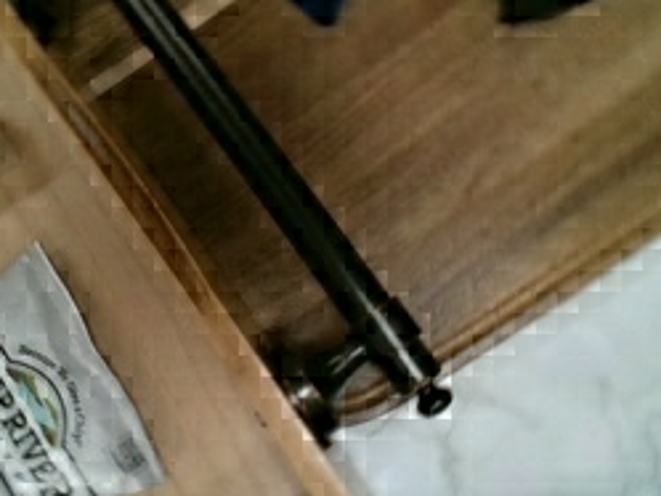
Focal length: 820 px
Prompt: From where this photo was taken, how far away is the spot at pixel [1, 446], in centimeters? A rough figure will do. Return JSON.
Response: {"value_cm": 36}

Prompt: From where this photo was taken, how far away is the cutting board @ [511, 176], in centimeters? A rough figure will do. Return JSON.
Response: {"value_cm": 42}

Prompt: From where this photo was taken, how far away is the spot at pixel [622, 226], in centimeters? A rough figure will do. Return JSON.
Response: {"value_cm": 42}

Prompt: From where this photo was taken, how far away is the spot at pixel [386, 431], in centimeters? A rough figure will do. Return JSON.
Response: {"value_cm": 42}

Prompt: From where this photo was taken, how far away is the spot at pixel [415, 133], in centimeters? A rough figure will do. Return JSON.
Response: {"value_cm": 42}

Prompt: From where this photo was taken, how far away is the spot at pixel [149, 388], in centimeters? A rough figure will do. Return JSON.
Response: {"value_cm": 40}

